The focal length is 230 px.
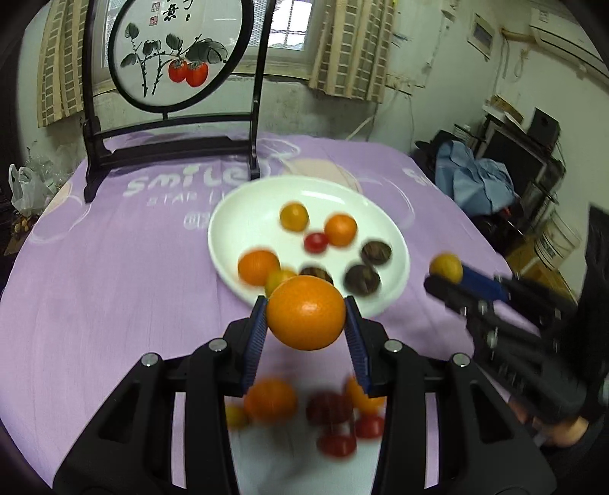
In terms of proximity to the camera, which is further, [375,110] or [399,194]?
[375,110]

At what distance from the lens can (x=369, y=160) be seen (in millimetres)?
515

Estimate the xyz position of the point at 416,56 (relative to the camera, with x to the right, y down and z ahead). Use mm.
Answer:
(581, -959, 815)

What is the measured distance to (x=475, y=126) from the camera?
3.796 feet

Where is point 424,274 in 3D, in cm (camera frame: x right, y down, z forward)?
(17.3, 4.6, 30.3)

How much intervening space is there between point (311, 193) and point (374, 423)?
1.069 feet

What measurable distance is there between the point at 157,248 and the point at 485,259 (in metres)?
0.54

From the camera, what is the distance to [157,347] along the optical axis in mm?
176

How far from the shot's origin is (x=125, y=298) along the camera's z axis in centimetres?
19.8

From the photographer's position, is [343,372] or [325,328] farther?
[343,372]

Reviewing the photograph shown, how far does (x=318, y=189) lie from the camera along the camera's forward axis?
14.72 inches

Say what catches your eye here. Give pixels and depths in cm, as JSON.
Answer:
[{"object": "orange", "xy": [305, 312], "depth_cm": 9.8}, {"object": "purple tablecloth", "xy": [114, 274], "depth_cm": 21.3}, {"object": "loose fruits", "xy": [329, 408], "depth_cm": 14.5}, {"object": "white plate", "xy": [236, 213], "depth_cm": 30.5}]

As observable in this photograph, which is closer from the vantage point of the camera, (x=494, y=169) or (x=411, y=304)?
(x=411, y=304)

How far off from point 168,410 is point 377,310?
20.1 cm

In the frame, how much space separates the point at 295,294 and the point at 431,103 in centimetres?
143.5

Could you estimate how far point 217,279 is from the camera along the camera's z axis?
0.24 m

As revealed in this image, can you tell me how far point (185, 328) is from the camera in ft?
0.65

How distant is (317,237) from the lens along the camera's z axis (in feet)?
0.93
